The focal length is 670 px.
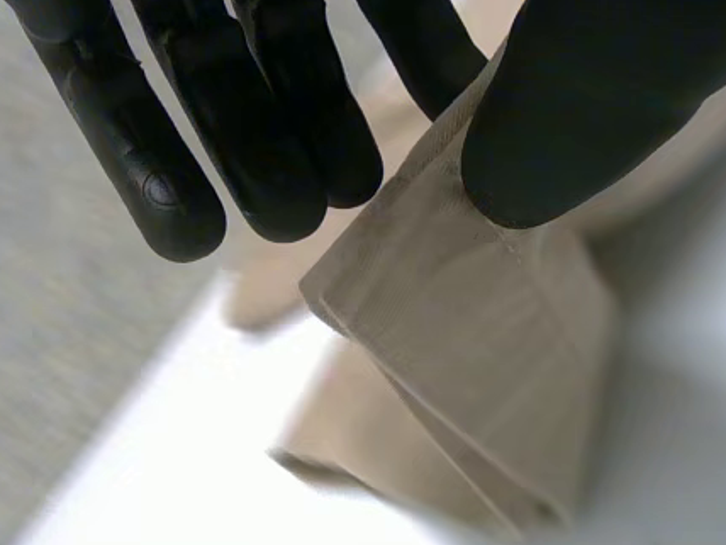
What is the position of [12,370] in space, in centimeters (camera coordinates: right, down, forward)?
(-30.2, 8.5, 57.3)

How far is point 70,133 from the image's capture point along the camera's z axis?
1.859 ft

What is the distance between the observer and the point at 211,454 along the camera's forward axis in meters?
0.383

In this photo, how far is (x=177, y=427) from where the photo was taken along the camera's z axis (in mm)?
453

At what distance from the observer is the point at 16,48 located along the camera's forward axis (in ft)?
1.781

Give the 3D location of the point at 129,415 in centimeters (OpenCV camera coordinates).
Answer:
(-19.6, 11.9, 56.1)

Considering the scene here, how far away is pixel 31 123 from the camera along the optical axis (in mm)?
554

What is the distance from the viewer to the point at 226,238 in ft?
2.069

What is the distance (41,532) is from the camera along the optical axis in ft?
1.798

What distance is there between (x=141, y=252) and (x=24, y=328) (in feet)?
0.384

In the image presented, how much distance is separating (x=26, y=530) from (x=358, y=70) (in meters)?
0.530

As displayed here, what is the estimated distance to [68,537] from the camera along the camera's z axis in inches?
19.10

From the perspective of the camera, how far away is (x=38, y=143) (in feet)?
1.833

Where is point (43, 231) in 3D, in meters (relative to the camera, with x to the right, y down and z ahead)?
(-0.275, -0.035, 0.569)
